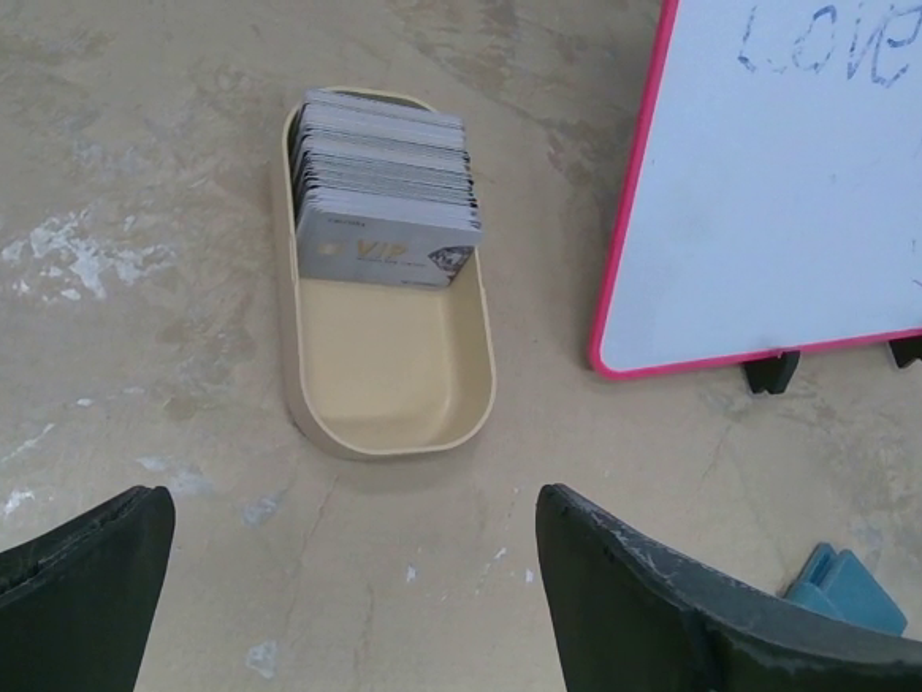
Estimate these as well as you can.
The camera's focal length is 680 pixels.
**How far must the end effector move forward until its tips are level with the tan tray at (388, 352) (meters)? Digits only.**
0.184

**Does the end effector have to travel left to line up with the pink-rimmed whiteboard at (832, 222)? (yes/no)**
No.

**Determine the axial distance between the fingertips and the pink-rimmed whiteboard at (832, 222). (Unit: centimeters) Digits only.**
26.3

